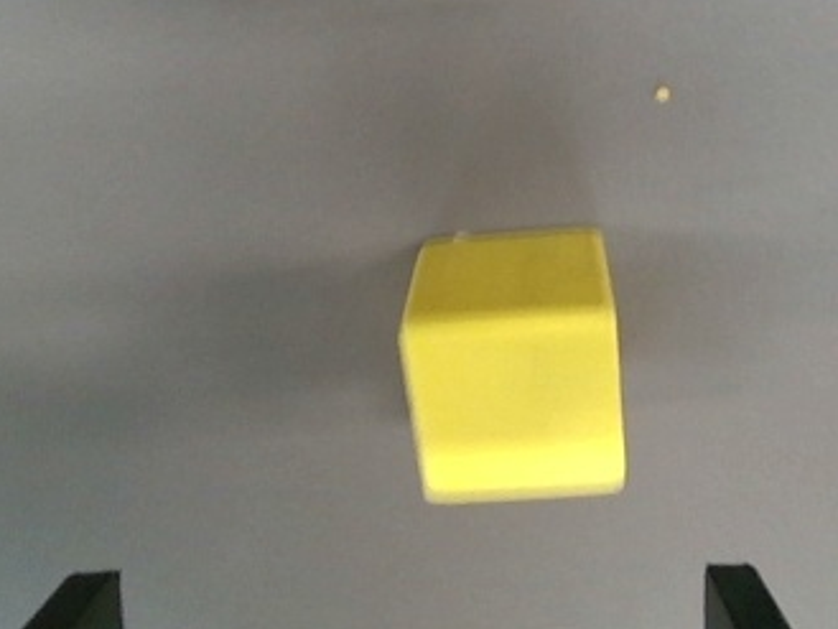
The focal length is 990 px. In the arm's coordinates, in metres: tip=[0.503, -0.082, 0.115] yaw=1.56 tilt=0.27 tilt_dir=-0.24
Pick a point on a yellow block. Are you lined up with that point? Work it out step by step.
Yellow block: pixel (510, 360)
Spot straight below the gripper: (448, 373)
Offset right in the image ≈ 0.014 m
Offset up in the image ≈ 0.004 m
Image right, in the arm's axes = (cos(yaw), sin(yaw)) = (cos(1.56), sin(1.56)) = (0.011, 1.000)
Image up, in the arm's axes = (-sin(yaw), cos(yaw)) = (-1.000, 0.011)
Move = offset right × image right + offset up × image up = 0.014 × (0.011, 1.000) + 0.004 × (-1.000, 0.011) = (-0.004, 0.014) m
Target = tip + move = (0.503, -0.082) + (-0.004, 0.014) = (0.499, -0.068) m
Distance to move = √((-0.004)² + 0.014²) = 0.015 m
Lined up (within 0.02 m)? 0.015 < 0.02, so yes
